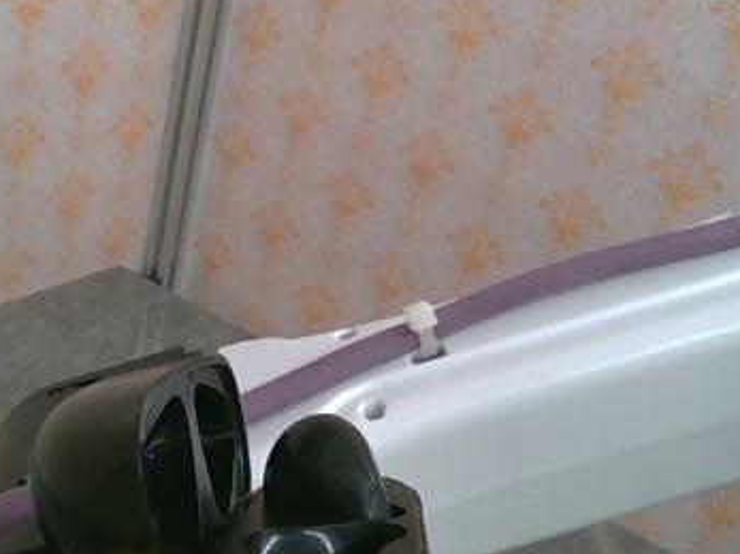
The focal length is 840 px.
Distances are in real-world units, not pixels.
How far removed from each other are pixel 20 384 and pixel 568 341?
23.22 inches

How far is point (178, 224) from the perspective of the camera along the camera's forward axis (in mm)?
929

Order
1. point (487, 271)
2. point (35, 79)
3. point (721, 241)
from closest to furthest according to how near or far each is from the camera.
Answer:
point (721, 241), point (35, 79), point (487, 271)

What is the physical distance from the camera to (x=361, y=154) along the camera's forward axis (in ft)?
2.701

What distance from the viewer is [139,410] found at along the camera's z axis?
2.70 inches

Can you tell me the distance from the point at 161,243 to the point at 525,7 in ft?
1.520

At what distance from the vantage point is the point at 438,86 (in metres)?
0.771

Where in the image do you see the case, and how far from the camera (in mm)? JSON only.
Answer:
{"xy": [308, 552], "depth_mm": 73}

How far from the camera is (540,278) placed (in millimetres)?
202

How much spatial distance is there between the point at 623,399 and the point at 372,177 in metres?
0.655

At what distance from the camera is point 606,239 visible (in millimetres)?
731

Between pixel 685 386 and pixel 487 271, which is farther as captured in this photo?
pixel 487 271

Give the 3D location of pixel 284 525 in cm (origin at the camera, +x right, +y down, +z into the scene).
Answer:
(-0.8, 2.3, 7.6)

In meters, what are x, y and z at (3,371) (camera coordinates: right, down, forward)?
(-0.308, 0.079, 0.679)

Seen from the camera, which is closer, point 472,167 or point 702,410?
point 702,410

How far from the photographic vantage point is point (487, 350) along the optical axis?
0.189 m

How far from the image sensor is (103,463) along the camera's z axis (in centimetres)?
6.5
